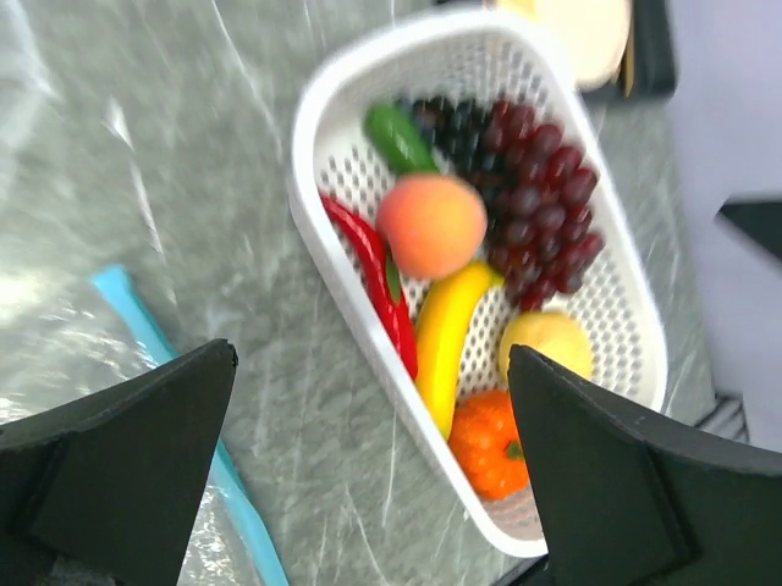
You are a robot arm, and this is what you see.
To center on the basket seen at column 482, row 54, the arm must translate right.
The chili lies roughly 18.0 cm from the fingertips.
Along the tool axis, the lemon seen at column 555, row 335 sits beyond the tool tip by 13.0 cm.
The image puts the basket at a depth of 34.7 cm.
